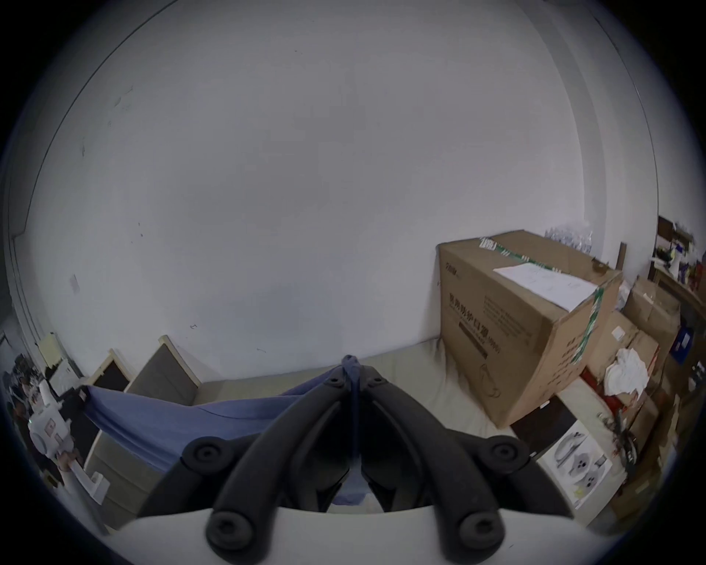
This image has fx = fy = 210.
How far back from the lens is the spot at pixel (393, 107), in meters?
0.595 m

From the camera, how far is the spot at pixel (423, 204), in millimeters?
764 mm

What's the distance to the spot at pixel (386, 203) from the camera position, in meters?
0.752 m

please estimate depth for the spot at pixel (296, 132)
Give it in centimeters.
60.9 cm

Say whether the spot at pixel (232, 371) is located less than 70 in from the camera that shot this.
yes

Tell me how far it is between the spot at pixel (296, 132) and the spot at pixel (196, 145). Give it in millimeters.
426 mm

